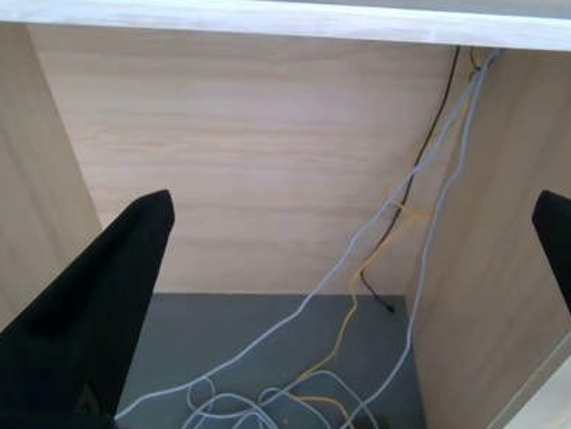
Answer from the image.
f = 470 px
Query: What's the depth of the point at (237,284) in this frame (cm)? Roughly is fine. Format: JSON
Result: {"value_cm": 123}
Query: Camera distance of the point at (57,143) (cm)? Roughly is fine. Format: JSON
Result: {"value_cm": 88}
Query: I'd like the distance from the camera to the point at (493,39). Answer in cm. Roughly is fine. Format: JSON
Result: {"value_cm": 25}
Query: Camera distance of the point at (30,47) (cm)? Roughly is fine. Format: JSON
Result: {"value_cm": 79}
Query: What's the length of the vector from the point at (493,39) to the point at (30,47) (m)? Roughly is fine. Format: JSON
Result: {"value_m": 0.76}
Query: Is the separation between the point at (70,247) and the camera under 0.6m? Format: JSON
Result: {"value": false}
